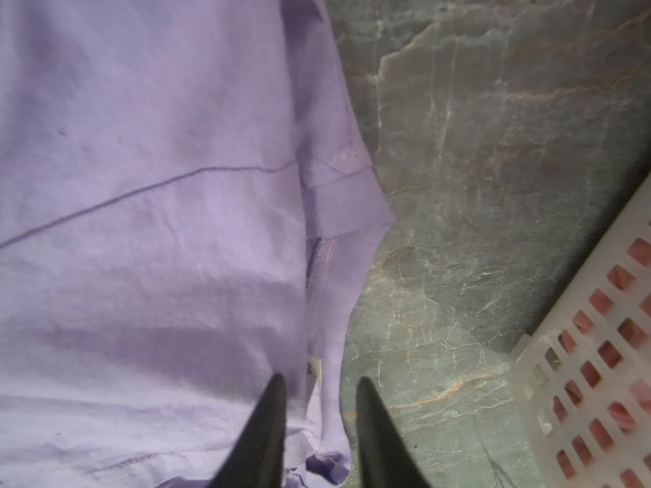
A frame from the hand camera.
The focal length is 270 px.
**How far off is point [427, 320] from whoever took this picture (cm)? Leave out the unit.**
13

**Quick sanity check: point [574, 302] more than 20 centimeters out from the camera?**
no

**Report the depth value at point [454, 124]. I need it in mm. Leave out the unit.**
88

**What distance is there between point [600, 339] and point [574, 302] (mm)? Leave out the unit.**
16

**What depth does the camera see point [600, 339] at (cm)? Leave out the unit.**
10

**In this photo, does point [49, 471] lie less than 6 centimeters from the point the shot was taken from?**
no

